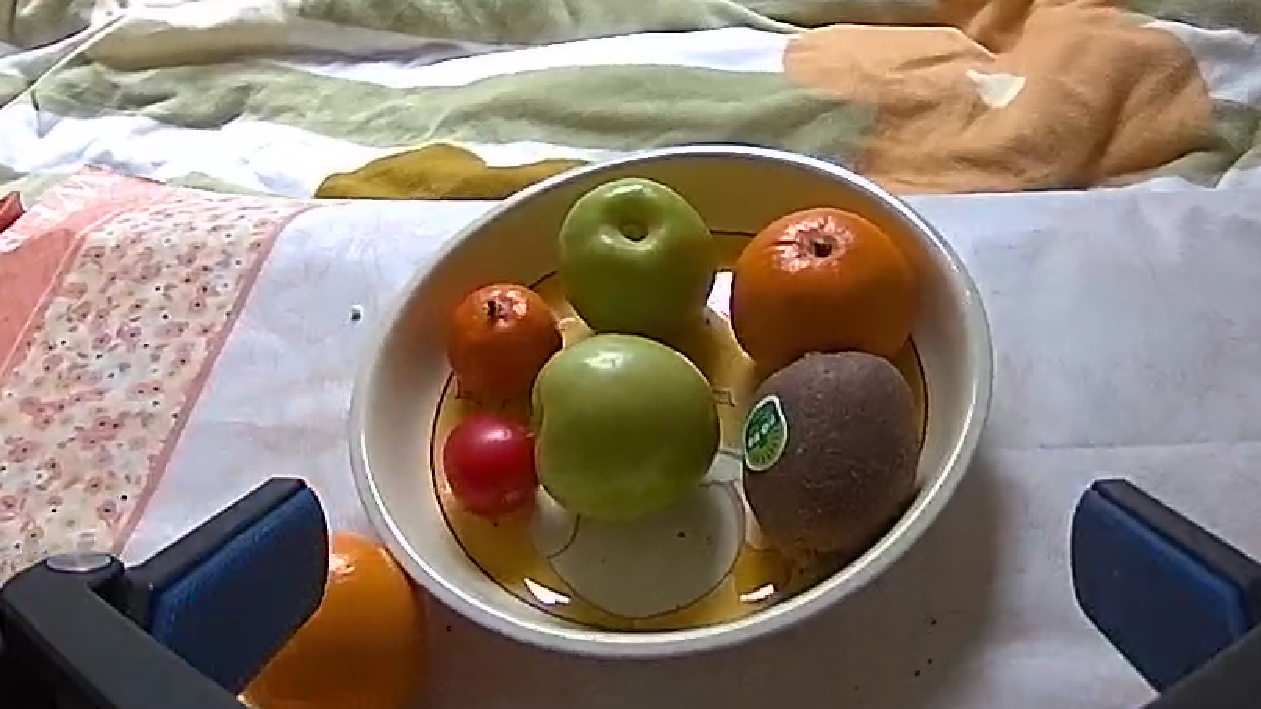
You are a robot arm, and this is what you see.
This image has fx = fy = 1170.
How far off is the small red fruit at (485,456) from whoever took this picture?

~34.1 centimeters

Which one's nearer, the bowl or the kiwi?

The kiwi

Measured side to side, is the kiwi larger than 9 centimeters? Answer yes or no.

No

